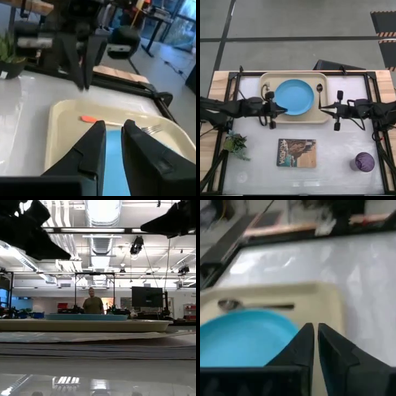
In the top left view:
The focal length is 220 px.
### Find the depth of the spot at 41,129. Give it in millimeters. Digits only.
439

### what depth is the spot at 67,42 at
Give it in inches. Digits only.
10.8

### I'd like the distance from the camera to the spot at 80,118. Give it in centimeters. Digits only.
50.7

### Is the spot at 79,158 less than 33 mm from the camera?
No

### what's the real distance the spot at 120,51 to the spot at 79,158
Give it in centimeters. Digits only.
28.5

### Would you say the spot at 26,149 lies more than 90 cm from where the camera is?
No

